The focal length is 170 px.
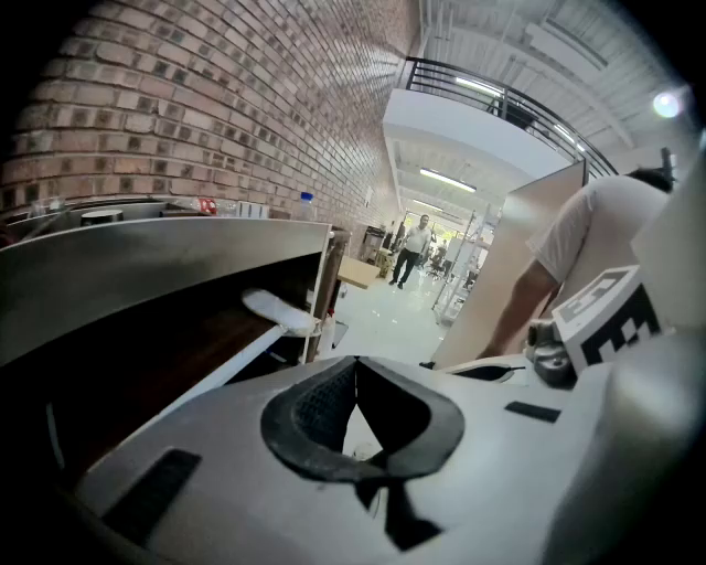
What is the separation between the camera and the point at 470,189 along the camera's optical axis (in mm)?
2782

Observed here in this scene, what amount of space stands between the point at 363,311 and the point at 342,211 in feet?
4.304

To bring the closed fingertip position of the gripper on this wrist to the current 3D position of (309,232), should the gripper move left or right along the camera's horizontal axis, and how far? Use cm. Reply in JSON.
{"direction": "left", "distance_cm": 11.0}

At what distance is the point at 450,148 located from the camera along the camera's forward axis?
73.31 inches

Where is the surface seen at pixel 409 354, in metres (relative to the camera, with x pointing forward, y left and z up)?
(1.699, -0.610, -0.843)

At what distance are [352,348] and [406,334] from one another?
0.852 metres

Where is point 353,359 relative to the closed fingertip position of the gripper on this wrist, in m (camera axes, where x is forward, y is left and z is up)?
(-0.009, 0.009, 0.001)

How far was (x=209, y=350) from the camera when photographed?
0.289 m

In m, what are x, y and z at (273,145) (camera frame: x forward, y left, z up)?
(0.633, 0.393, 0.646)

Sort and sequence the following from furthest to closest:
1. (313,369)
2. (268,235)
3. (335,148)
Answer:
(335,148), (268,235), (313,369)

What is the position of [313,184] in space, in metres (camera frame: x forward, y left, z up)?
(1.086, 0.290, 0.672)

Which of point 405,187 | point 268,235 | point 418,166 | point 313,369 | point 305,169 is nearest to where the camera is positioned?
point 313,369

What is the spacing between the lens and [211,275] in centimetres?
16.9

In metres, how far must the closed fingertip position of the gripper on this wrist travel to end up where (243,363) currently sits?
0.362

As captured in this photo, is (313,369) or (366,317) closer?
(313,369)

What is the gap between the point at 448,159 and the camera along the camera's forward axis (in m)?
2.686

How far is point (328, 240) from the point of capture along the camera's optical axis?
1.574ft

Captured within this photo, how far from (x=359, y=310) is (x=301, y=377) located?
7.220 feet

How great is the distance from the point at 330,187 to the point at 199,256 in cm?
138.7

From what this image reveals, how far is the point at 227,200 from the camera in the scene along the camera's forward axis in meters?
0.562

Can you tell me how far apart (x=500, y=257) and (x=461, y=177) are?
3239 mm

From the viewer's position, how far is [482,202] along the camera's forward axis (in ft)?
11.960

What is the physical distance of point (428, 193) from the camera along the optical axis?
13.579ft

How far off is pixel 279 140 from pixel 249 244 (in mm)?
803

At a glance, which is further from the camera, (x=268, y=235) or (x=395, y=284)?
(x=395, y=284)

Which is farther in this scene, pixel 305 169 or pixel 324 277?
pixel 305 169

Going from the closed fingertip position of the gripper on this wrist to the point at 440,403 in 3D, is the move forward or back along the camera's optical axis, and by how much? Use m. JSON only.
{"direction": "back", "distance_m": 0.058}
